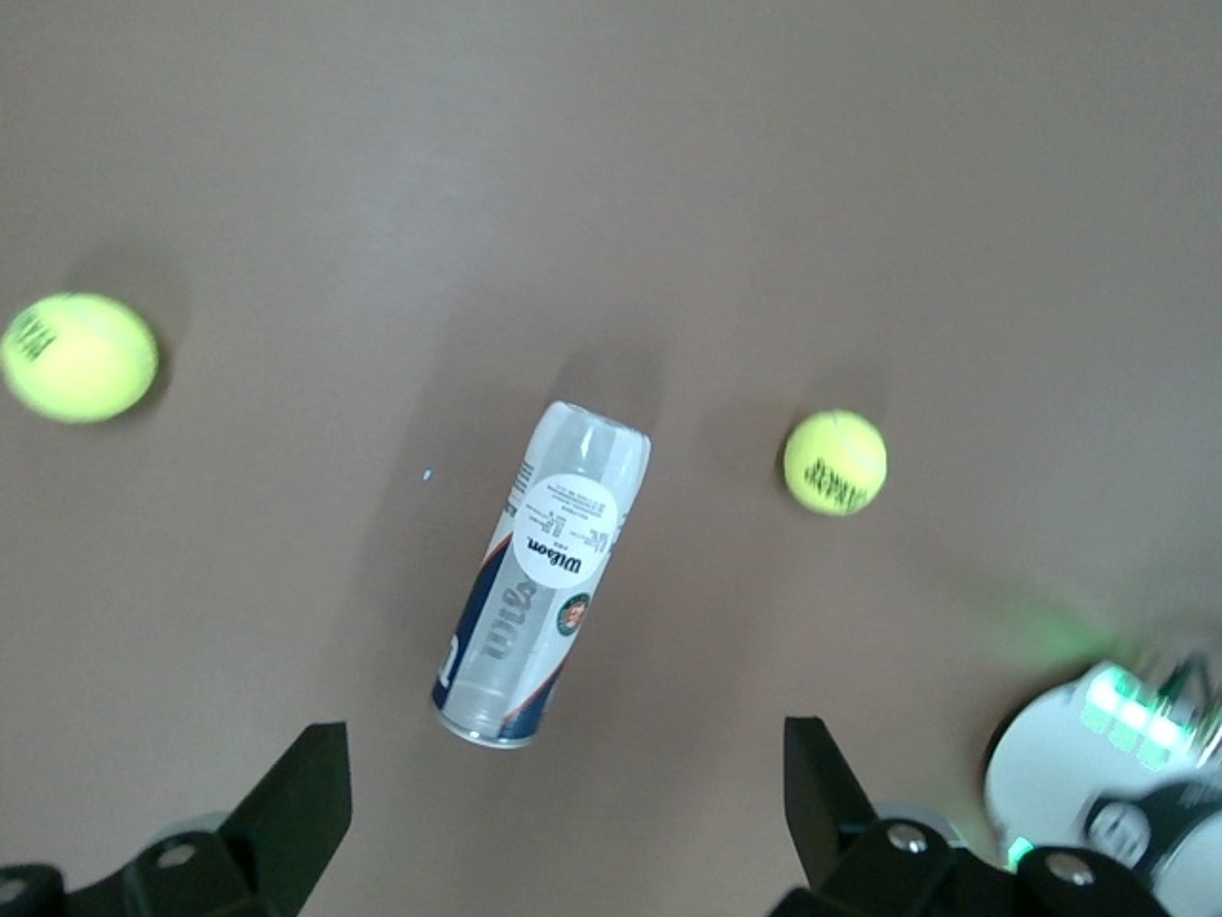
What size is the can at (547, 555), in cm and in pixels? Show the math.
Real size ~ 21.3 cm
Edge pixels: (473, 742), (603, 417)
Apparent size = sqrt((603 - 473)**2 + (742 - 417)**2) = 350 px
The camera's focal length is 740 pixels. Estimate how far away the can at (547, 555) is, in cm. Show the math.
Distance from the camera = focal length * real size / apparent size = 740 * 21.3 / 350 = 45.0 cm
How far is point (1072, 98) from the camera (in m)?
0.531
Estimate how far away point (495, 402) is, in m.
0.488
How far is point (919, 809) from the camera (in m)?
0.628
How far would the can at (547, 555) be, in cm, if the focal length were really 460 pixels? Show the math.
Distance from the camera = focal length * real size / apparent size = 460 * 21.3 / 350 = 28.0 cm
